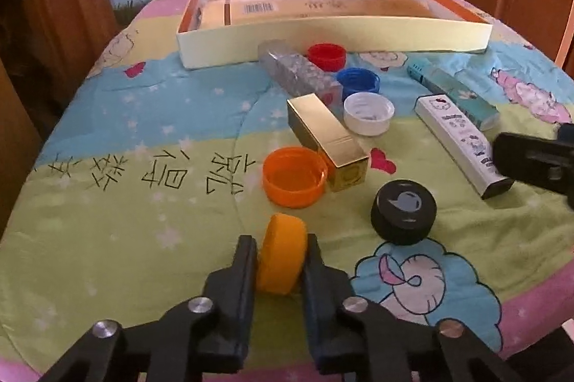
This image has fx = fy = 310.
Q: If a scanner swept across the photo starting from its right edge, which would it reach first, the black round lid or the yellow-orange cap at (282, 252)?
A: the black round lid
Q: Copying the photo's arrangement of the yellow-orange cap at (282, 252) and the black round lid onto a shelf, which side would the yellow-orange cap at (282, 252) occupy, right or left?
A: left
